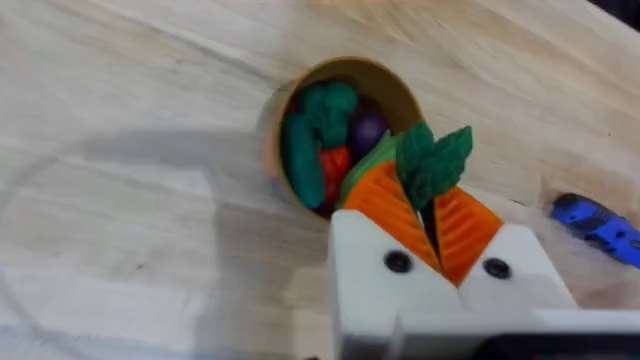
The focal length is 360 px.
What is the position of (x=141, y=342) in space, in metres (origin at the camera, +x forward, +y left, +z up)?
(0.324, 0.156, -0.141)

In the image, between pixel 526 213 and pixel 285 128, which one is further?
pixel 526 213

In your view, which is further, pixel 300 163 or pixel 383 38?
pixel 383 38

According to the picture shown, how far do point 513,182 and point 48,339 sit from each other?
539 mm

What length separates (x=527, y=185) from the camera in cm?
49.9

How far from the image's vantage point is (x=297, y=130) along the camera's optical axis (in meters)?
0.310

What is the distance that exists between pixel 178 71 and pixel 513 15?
0.471 m

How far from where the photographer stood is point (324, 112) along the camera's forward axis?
321 millimetres

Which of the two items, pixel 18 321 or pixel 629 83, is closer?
pixel 18 321

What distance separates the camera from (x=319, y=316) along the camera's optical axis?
0.381 m

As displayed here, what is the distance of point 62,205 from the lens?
316 mm

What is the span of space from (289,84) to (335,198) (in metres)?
0.146

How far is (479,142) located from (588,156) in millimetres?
206

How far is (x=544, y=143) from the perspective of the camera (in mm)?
518

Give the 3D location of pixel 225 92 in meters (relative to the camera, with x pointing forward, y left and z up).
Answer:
(0.373, 0.094, 0.094)

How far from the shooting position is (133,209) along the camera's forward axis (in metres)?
0.334

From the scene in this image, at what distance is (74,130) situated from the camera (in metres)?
0.326

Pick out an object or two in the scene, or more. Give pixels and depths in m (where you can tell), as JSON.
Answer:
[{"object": "vegetable", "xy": [431, 164]}, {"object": "bucket", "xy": [335, 130], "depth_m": 0.325}]
